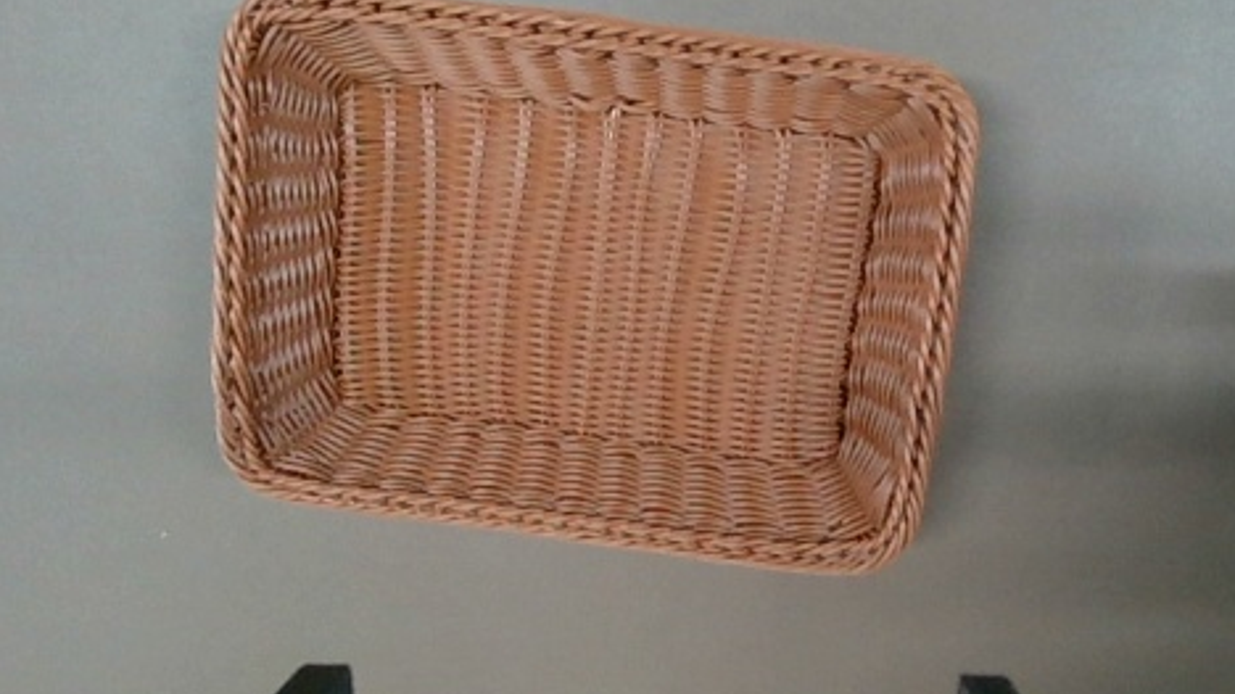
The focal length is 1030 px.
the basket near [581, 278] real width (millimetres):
245
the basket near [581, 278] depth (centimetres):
53.4
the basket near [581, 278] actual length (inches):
13.6
